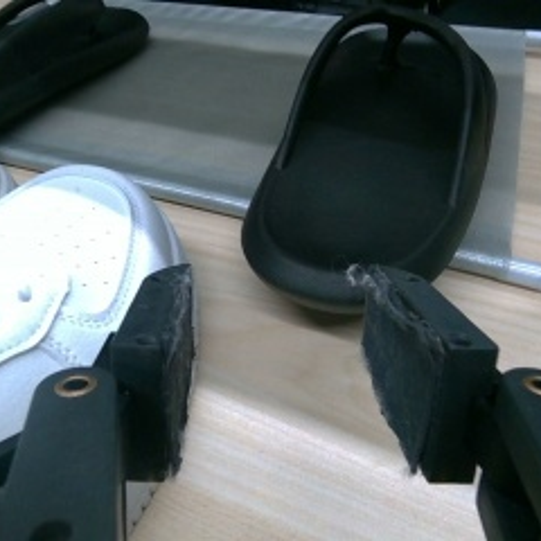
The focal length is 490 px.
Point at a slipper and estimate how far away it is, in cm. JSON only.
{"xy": [368, 190], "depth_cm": 21.7}
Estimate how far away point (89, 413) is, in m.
0.06
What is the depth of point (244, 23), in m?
0.44
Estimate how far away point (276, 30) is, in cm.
42.9
